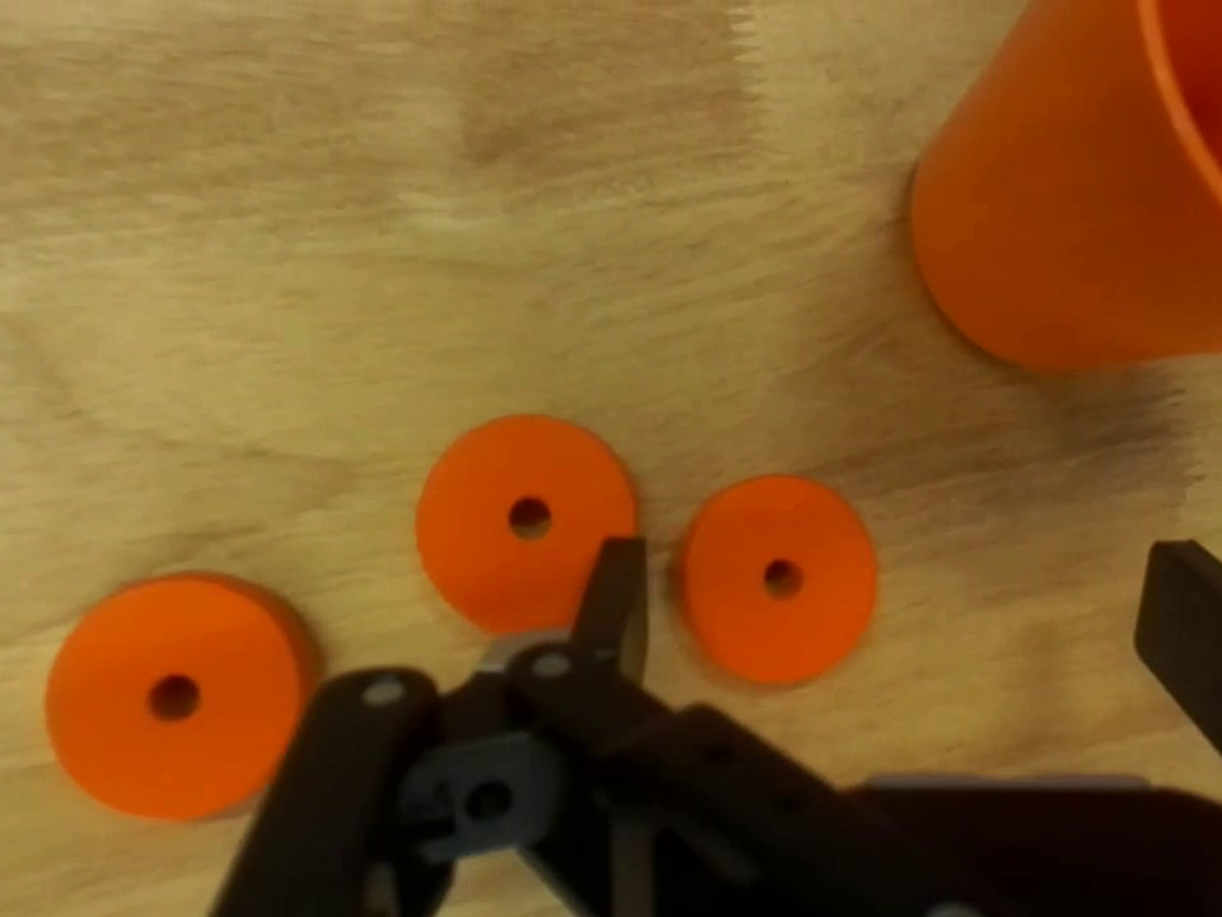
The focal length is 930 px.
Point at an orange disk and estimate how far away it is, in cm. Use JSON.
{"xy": [183, 670], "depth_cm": 14.1}
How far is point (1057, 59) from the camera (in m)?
0.12
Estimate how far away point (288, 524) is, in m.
0.15
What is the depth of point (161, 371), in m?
0.15
